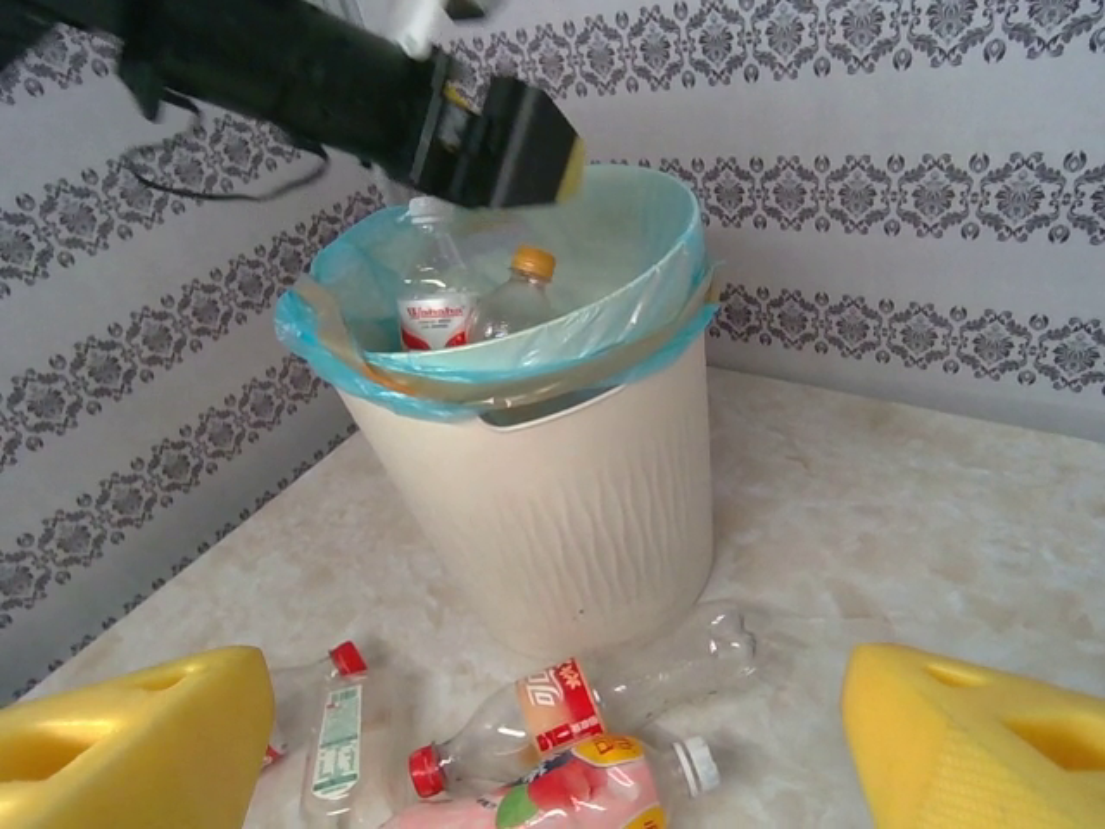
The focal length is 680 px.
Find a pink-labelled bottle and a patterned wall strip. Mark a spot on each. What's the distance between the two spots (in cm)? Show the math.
Pink-labelled bottle: pixel (605, 691), depth ≈ 46.2 cm
Patterned wall strip: pixel (52, 398), depth ≈ 65.2 cm
Gap in the image plane ≈ 56.0 cm
Depth gap = 65.2 − 46.2 = 19.0 cm
Distance = √(gap in the image plane² + depth gap²) = √(56.0² + 19.0²) = 59.1 cm
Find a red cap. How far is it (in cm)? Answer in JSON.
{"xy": [423, 767], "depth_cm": 43.7}
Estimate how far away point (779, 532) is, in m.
0.574
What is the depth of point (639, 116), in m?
0.663
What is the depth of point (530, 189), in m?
0.329
